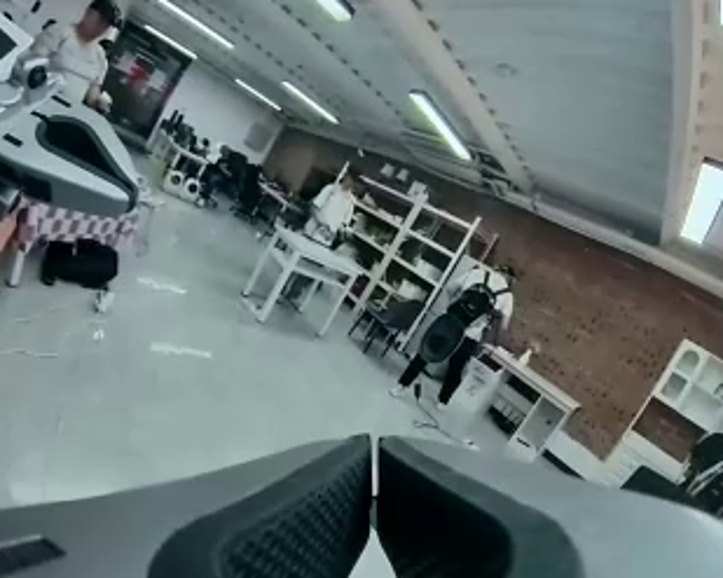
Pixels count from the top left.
Q1. If you measured from the camera, would pixel <303, 298> or pixel <218, 237> be closer?
A1. Pixel <303, 298>.

Q2. From the camera's point of view, is pixel <684, 377> more than 2 m away? Answer yes or no.
A2. Yes.

Q3. Can you tell how much farther the camera is from pixel <178, 223> than from pixel <104, 31> (m)?
A3. Approx. 2.93 m.

Q4. Range to pixel <352, 354> (m)?
A4. Approx. 3.97 m.

